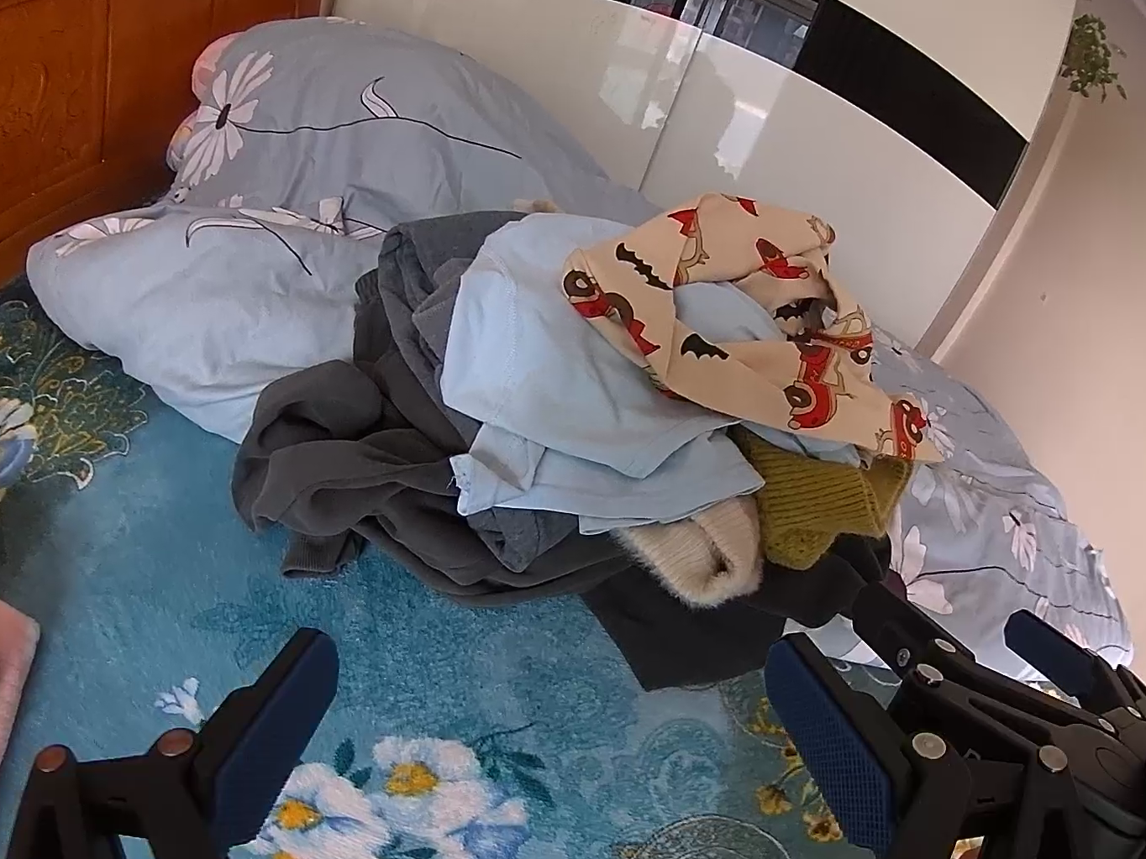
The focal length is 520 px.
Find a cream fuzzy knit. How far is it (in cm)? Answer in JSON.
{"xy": [699, 554], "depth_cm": 28.2}
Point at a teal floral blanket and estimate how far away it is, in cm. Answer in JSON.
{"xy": [455, 730], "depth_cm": 29.0}
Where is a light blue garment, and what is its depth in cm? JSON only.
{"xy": [565, 386], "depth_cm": 29.0}
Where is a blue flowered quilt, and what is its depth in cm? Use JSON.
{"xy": [338, 143], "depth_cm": 55.8}
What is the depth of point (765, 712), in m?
0.347
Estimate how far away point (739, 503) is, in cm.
29.8
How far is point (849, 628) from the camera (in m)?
0.364
